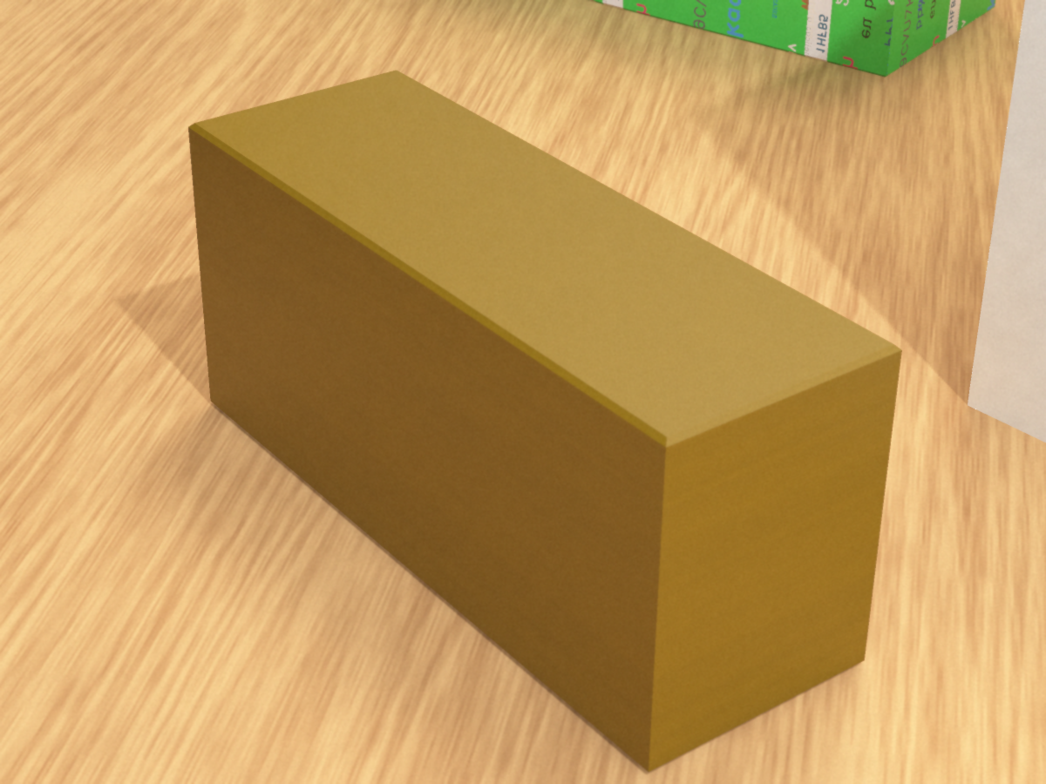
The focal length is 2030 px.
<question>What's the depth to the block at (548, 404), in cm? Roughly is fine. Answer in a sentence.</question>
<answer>I'd estimate 30 centimetres.</answer>
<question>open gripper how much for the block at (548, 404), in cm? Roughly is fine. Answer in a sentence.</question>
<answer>I'd estimate 8 centimetres.</answer>
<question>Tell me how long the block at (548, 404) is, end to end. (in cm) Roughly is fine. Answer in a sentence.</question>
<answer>It's 15 centimetres long.</answer>
